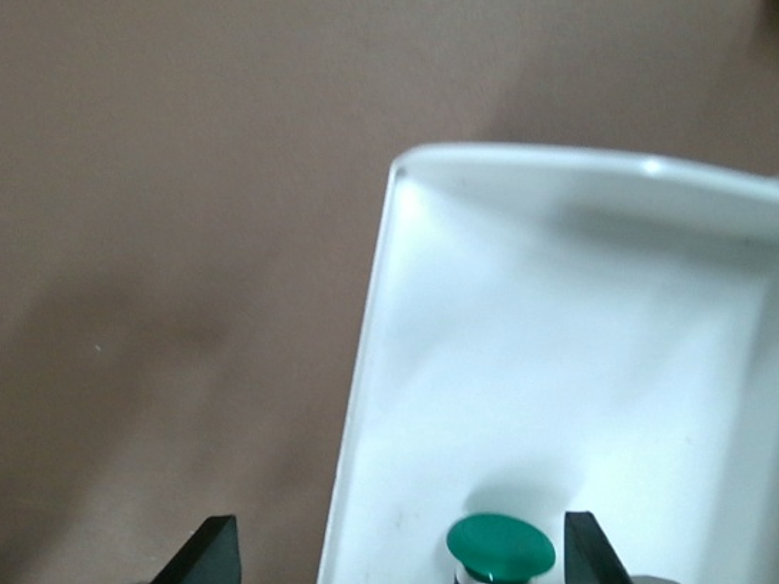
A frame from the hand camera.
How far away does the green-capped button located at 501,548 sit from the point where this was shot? From where the picture was taken, the green-capped button located at 501,548 is about 18.7 cm away.
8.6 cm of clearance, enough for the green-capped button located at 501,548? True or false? True.
